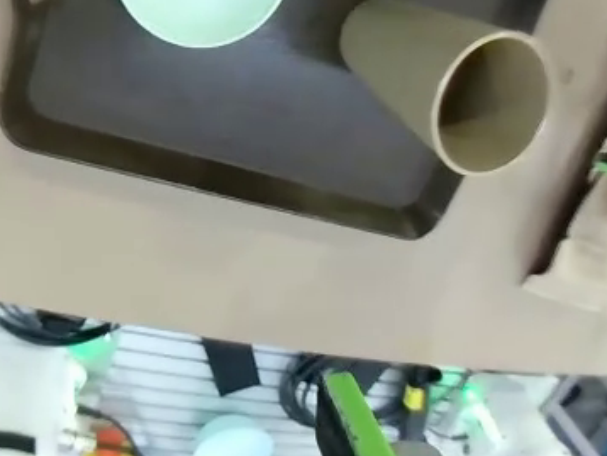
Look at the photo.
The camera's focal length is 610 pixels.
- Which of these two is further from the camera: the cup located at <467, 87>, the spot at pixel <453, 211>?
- the spot at pixel <453, 211>
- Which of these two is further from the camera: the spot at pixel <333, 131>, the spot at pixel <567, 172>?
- the spot at pixel <567, 172>
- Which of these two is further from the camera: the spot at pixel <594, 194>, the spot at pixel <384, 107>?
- the spot at pixel <594, 194>
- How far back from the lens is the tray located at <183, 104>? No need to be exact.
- 18 inches
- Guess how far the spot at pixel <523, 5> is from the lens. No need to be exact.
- 19 inches
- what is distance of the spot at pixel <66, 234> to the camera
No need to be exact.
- 19 inches
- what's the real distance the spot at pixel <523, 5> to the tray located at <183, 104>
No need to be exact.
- 12 inches
